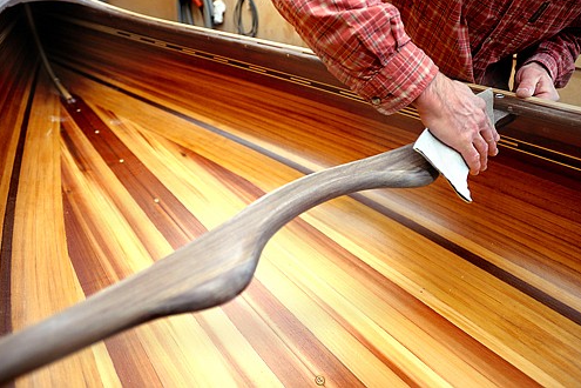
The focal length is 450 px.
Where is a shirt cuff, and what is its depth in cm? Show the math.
Pixel: (399, 80)
Endpoints: (370, 102), (429, 57)
Size in the image = √((429 − 370)² + (102 − 57)²) = 74 px
True size ≈ 11.2 cm
Distance from the camera = focal length × true size / size in the image = 450 × 11.2 / 74 = 68.1 cm
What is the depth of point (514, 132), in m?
0.895
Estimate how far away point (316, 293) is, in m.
0.919
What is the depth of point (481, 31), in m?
0.986
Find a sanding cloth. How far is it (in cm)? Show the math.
Pixel: (451, 155)
Endpoints: (440, 172), (492, 92)
Size in the image = √((492 − 440)² + (172 − 92)²) = 95 px
True size ≈ 14.7 cm
Distance from the camera = focal length × true size / size in the image = 450 × 14.7 / 95 = 69.6 cm
